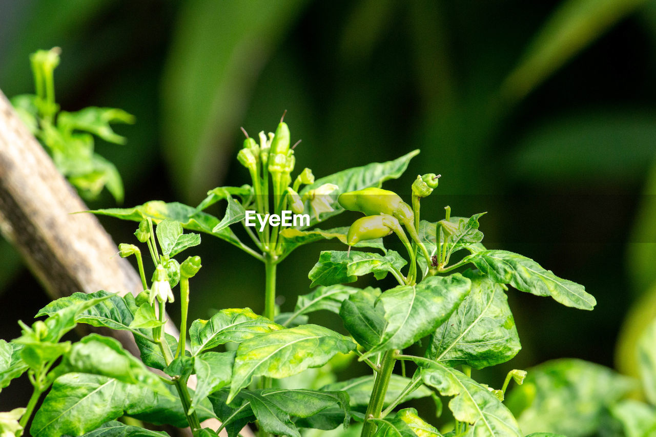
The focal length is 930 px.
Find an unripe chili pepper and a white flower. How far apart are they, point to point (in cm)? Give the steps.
Unripe chili pepper: pixel (369, 229), depth ~ 30.1 cm
White flower: pixel (161, 286), depth ~ 29.4 cm
Offset across the image ~ 6.8 cm
Depth offset = 30.1 - 29.4 = 0.7 cm
Straight-line distance = sqrt(offset across the image**2 + depth offset**2) = sqrt(6.8**2 + 0.7**2) = 6.8 cm
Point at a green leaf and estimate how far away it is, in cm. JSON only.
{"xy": [175, 214], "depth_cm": 37.2}
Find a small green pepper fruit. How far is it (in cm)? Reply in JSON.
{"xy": [377, 203], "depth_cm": 30.8}
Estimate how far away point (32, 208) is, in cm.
46.6
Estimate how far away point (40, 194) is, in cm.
46.7
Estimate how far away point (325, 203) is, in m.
0.35
